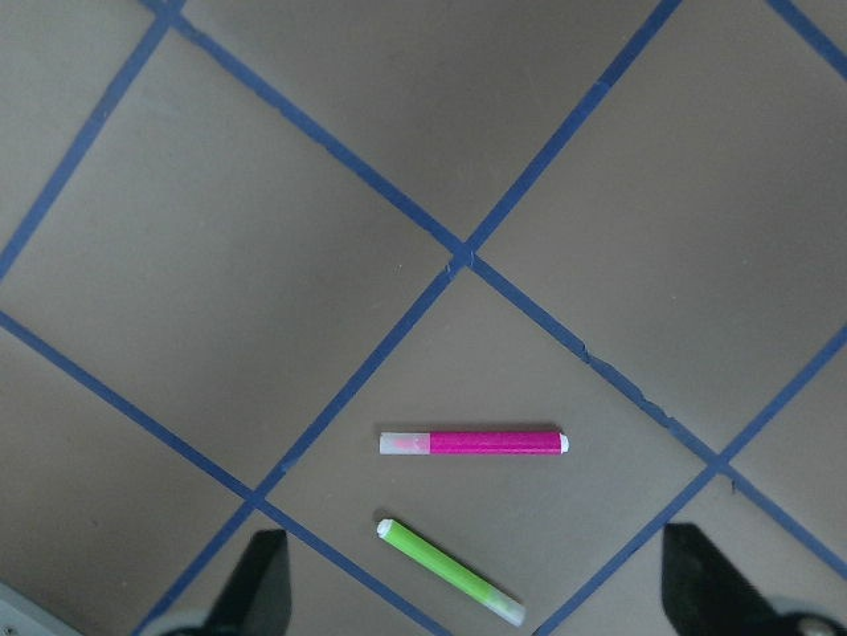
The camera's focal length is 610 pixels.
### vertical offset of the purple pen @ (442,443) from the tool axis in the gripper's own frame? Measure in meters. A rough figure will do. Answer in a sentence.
The TCP, moving up or down in the gripper's frame to center on the purple pen @ (442,443), needs to go 0.05 m down.

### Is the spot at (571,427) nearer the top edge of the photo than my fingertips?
Yes.

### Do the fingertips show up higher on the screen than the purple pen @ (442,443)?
No.

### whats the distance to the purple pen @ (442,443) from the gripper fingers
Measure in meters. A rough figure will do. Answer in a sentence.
The separation between the fingertips and the purple pen @ (442,443) measures 0.27 m.

